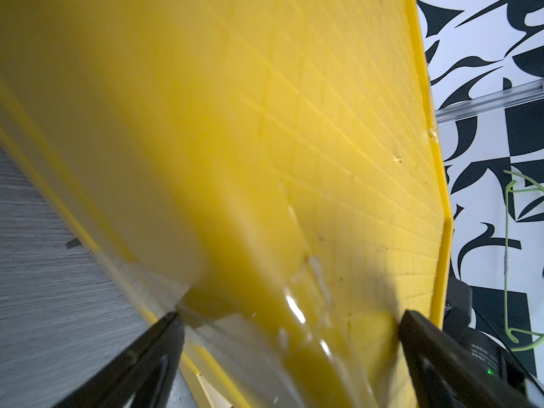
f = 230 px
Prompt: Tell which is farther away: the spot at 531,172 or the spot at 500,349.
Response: The spot at 531,172

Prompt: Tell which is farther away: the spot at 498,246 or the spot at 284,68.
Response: The spot at 498,246

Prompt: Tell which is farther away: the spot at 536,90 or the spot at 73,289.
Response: The spot at 536,90

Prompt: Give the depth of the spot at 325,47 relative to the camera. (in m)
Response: Around 0.061 m

